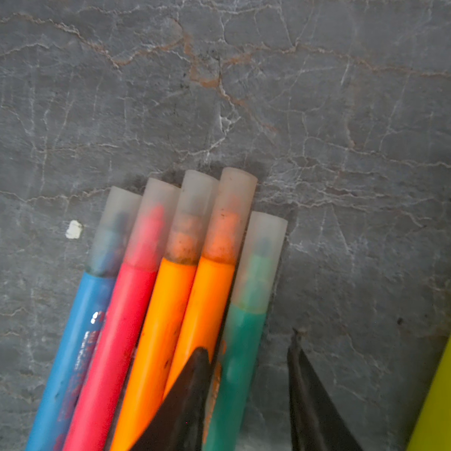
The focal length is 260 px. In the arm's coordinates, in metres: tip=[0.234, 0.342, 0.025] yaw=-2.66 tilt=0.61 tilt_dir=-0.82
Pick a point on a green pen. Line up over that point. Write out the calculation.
Green pen: at (242, 351)
Spot straight below the gripper: (244, 357)
Offset right in the picture ~ 0.000 m
Offset up in the picture ~ 0.002 m
Picture right, in the arm's axes = (cos(yaw), sin(yaw)) = (cos(-2.66), sin(-2.66)) = (-0.886, -0.463)
Picture up, in the arm's axes = (-sin(yaw), cos(yaw)) = (0.463, -0.886)
Move = offset right * picture right + offset up * picture up = 0.000 * (-0.886, -0.463) + 0.002 * (0.463, -0.886) = (0.001, -0.002) m
New position = tip + move = (0.234, 0.342) + (0.001, -0.002) = (0.235, 0.340) m
Length of the move = sqrt(0.001**2 + (-0.002)**2) = 0.002 m
Lined up before moving (within 0.02 m)? 0.002 < 0.02, so yes
